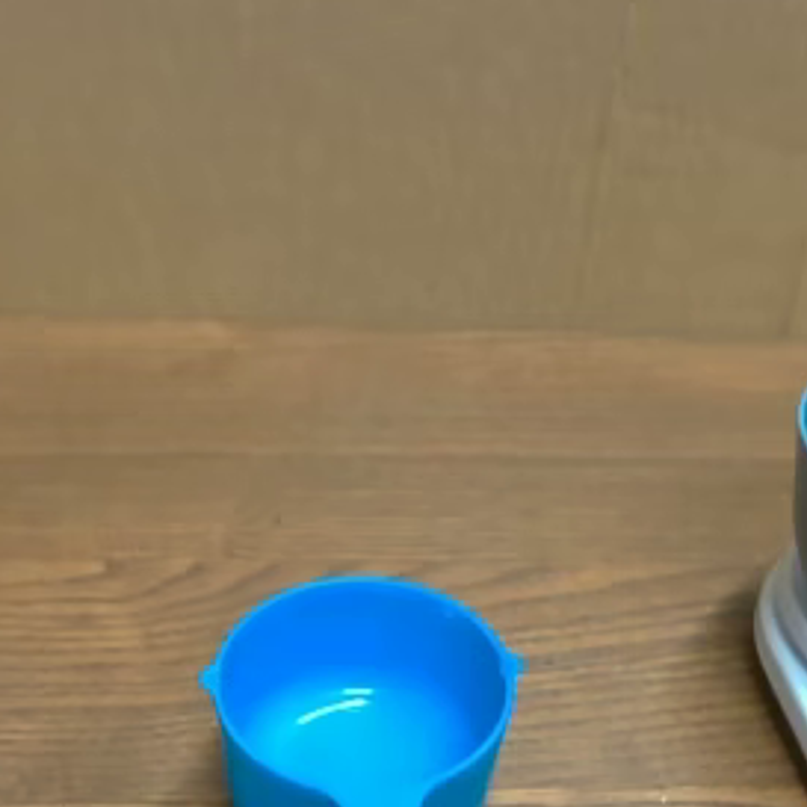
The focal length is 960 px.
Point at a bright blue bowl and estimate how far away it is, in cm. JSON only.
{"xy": [359, 675], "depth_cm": 32.2}
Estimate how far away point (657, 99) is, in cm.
56.6
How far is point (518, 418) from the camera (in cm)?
51.9
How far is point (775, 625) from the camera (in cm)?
34.6
